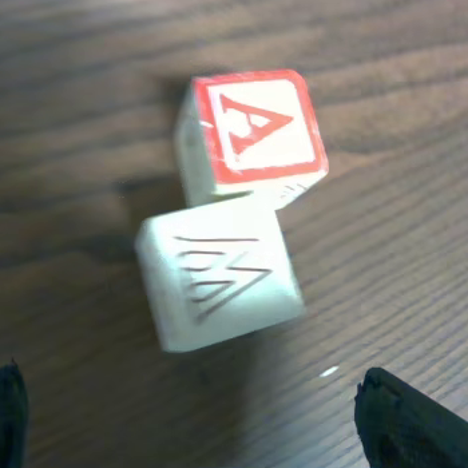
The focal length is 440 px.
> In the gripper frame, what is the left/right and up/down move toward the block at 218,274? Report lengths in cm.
It's 0.7 cm to the right and 2.2 cm up in the gripper's frame.
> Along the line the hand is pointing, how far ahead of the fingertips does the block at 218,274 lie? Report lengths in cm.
1.3 cm more.
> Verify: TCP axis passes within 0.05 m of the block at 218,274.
yes
